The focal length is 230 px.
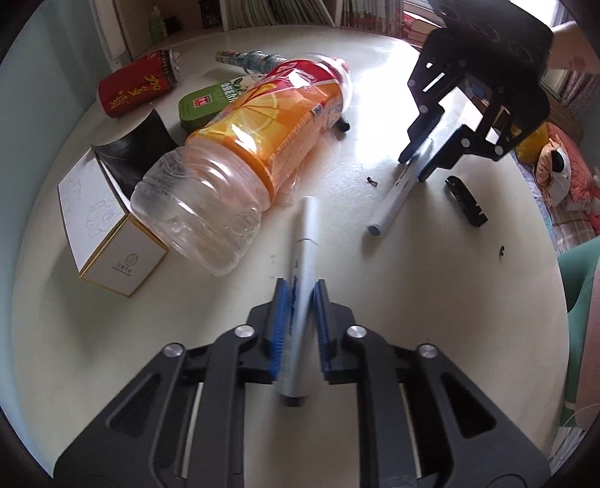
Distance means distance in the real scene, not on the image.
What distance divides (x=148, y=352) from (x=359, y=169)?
9.29 inches

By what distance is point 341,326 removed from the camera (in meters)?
0.089

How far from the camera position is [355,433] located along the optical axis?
0.118 meters

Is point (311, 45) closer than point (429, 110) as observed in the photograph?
No

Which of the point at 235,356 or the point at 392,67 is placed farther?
the point at 392,67

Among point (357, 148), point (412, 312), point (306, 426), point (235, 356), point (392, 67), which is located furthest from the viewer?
point (392, 67)

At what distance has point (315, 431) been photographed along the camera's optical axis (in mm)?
119

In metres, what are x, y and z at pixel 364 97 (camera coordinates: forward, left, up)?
(0.229, -0.074, 0.163)

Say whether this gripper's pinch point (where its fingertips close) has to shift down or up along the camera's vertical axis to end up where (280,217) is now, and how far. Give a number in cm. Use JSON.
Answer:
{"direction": "up", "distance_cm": 5.1}

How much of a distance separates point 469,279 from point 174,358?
225 millimetres

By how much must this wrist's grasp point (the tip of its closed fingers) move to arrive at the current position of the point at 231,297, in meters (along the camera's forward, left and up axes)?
(0.029, 0.050, -0.009)

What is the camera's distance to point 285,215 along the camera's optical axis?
0.182 metres

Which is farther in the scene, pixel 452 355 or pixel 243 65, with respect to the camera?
pixel 243 65

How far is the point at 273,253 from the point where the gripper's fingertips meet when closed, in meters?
0.052

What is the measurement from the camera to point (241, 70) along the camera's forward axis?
263 millimetres

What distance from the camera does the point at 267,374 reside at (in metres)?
0.066

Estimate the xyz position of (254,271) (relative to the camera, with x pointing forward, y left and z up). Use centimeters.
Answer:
(16.8, 3.4, -2.5)

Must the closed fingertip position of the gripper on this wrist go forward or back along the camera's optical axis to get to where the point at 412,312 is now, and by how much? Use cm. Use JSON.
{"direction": "forward", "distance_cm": 2.8}

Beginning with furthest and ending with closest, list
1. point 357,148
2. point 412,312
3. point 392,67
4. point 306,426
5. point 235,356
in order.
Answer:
point 392,67 → point 357,148 → point 412,312 → point 306,426 → point 235,356

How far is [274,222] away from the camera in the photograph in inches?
7.09

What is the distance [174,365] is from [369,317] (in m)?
0.134

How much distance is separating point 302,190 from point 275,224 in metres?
0.037

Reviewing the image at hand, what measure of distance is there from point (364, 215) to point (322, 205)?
36 millimetres

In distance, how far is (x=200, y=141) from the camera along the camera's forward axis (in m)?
0.116

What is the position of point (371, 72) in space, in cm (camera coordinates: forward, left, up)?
(25.7, -10.1, 23.5)

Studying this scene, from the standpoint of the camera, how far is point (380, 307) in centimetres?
16.0

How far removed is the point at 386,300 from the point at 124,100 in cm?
39.7
